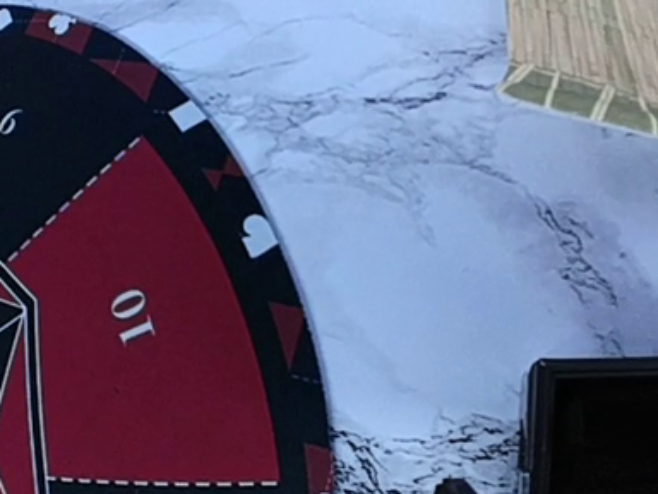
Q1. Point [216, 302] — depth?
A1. Approximately 200 millimetres

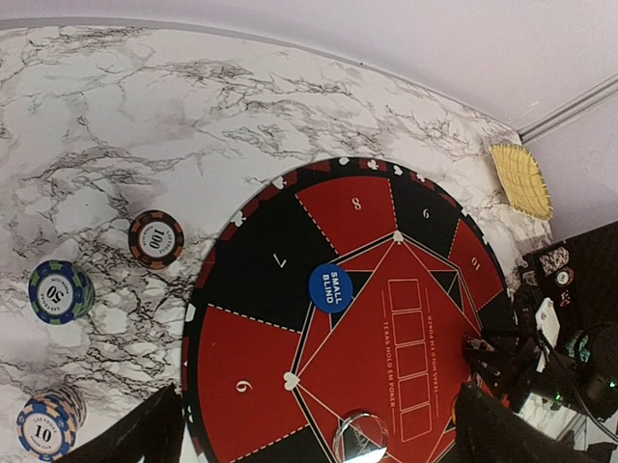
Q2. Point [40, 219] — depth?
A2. Approximately 210 millimetres

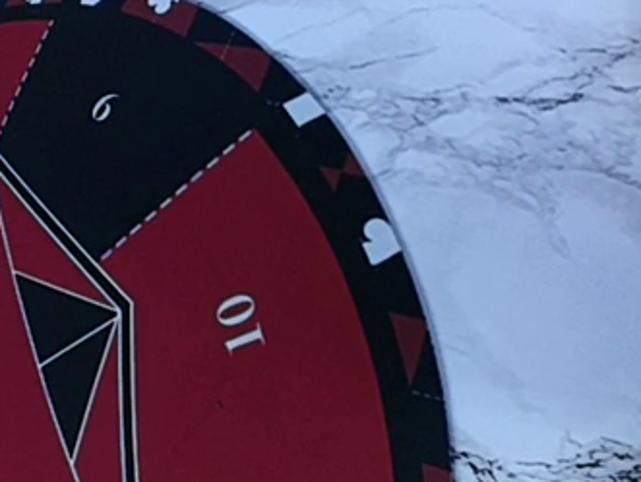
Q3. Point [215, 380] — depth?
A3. Approximately 219 millimetres

